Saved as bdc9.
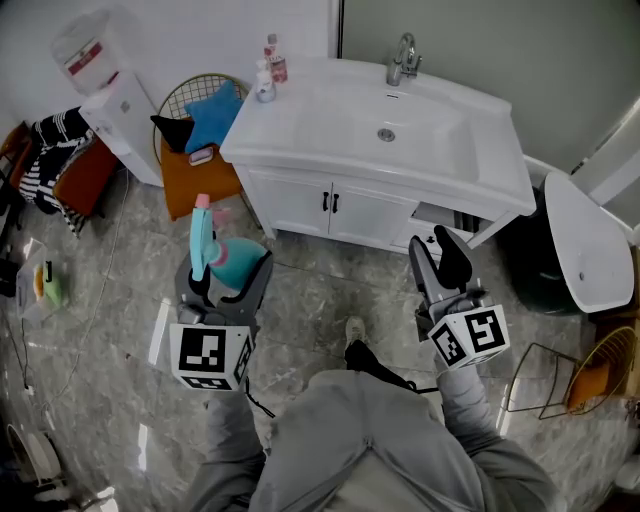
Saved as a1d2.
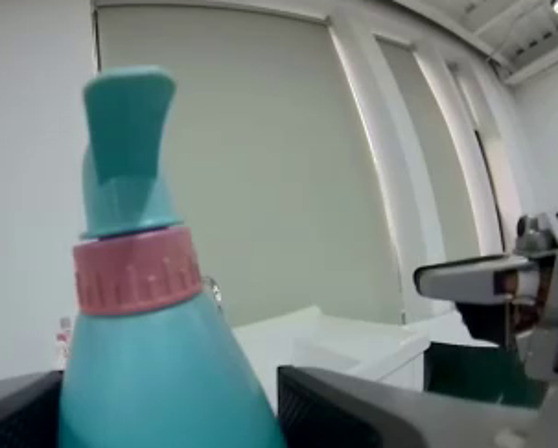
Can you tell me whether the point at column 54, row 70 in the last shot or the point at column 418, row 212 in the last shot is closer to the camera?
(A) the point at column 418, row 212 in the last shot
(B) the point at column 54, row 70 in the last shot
(B)
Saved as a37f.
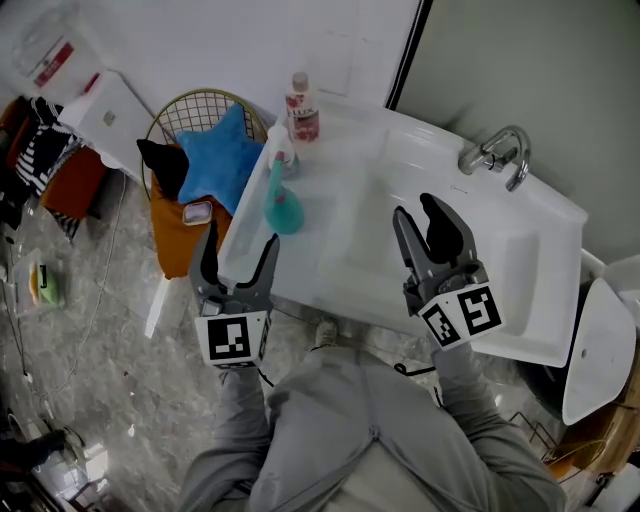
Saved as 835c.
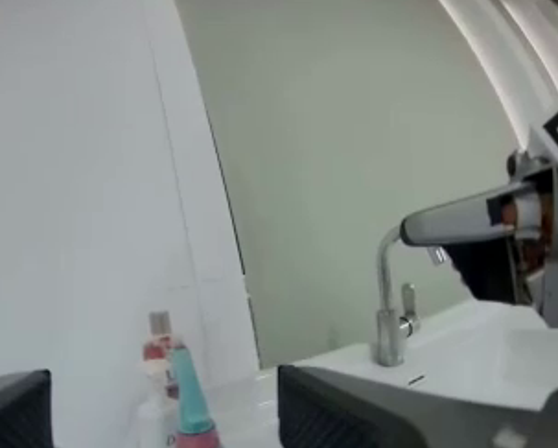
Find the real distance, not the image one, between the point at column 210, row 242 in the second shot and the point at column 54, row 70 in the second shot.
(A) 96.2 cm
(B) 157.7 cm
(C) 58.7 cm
(A)
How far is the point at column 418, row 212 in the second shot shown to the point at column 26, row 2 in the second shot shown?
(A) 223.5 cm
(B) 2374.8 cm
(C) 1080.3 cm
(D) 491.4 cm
(A)
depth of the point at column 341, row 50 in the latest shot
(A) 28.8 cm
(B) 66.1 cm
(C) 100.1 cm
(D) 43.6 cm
(C)
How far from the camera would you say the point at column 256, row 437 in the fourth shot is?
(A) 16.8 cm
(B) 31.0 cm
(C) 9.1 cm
(B)
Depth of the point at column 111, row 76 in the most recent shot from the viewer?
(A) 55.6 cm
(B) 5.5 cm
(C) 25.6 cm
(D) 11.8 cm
(A)
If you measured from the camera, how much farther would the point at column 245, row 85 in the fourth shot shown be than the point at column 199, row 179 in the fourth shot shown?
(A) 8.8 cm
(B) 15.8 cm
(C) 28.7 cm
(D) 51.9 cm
(C)
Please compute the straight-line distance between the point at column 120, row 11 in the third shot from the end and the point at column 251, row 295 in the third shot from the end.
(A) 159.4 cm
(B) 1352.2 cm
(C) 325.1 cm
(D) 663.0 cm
(A)
